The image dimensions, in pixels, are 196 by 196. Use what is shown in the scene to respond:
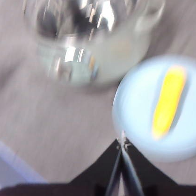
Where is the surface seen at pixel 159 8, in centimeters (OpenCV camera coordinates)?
(11.2, -16.3, 37.9)

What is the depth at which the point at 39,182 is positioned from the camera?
1.265ft

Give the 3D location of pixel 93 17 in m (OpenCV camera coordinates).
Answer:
(-0.010, -0.191, 0.508)

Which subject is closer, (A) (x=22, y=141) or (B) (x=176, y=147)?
(B) (x=176, y=147)

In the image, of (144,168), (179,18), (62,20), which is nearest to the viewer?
(144,168)

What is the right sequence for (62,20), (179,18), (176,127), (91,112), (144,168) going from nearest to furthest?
(144,168), (176,127), (91,112), (62,20), (179,18)

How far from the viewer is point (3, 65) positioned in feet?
1.936

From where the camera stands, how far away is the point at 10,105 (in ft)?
1.649

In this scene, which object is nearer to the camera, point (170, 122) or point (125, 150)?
point (125, 150)

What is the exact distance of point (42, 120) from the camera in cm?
45.8

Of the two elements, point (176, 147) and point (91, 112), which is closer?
point (176, 147)

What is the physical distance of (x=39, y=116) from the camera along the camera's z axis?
46.6cm

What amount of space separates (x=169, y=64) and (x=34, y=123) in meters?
0.310

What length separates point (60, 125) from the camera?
440mm

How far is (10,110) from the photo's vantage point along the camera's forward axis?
0.495m

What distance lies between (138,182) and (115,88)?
381mm

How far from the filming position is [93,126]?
41.9cm

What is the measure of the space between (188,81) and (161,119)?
4.64 inches

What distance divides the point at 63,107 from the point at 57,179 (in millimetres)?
150

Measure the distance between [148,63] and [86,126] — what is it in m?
0.185

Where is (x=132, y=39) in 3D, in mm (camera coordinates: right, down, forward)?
(65, -107, 386)

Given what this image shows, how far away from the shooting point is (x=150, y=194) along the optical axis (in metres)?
0.063

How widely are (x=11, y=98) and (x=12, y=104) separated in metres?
0.019
